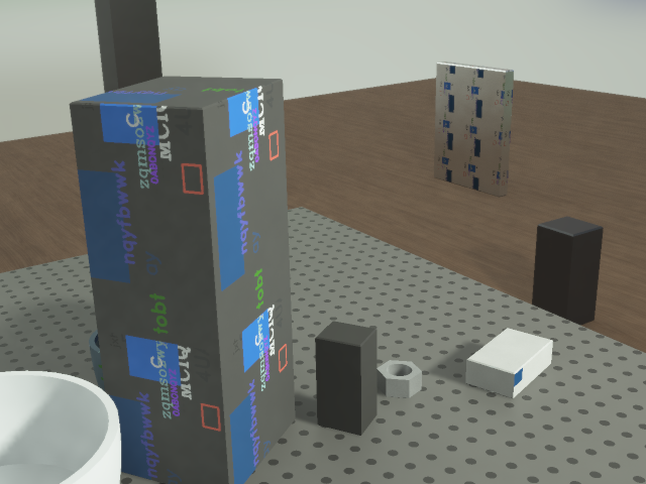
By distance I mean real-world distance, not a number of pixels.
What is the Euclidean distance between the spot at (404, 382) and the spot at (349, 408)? 2.2 inches.
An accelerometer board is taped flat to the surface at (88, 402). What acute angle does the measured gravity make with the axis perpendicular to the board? 88 deg.
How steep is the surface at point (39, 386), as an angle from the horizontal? 89 deg.
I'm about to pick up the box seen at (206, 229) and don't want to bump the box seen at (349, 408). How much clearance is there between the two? 0.6 inches.
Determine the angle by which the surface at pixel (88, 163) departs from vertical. 0 deg.
